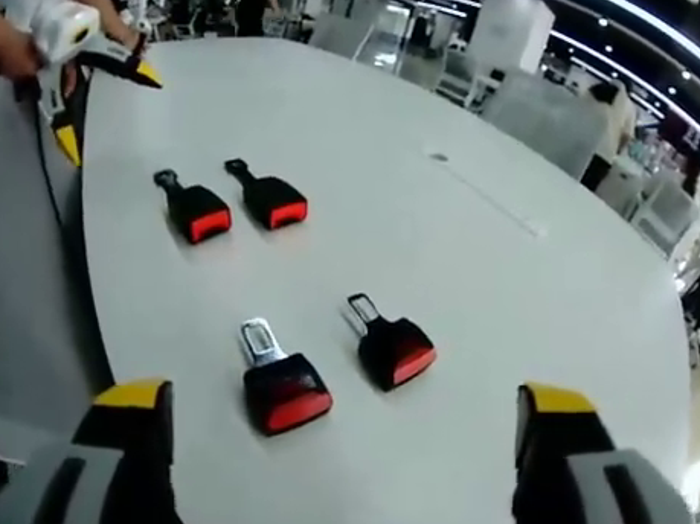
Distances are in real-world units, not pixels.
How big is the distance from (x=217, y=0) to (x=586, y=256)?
5.796 metres

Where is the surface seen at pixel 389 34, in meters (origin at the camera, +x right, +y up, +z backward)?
(0.761, 3.965, -4.588)

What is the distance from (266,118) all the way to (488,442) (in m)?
0.610

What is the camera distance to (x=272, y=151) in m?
0.464

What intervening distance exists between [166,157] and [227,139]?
11.1 centimetres

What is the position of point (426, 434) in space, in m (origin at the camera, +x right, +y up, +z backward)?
(0.059, -0.131, -0.214)

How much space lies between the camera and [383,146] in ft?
1.880

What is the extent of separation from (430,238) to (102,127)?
1.943 ft

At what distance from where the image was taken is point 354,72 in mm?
1122

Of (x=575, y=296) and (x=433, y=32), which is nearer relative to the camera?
(x=575, y=296)

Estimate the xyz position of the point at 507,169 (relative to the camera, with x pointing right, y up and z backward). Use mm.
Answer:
(382, 217, -689)

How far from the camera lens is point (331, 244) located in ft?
1.120

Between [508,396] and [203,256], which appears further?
[203,256]

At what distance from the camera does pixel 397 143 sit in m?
0.603

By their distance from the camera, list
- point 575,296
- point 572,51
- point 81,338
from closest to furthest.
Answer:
1. point 81,338
2. point 575,296
3. point 572,51

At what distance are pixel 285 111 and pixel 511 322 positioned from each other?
1.859ft

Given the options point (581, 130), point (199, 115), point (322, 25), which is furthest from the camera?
point (322, 25)

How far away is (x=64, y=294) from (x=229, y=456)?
0.210 m

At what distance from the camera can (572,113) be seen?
0.846 m

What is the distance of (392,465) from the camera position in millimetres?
192

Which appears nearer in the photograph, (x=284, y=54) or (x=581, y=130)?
(x=581, y=130)

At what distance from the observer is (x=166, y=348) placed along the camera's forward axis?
210 millimetres

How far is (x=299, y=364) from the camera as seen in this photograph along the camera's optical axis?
211mm
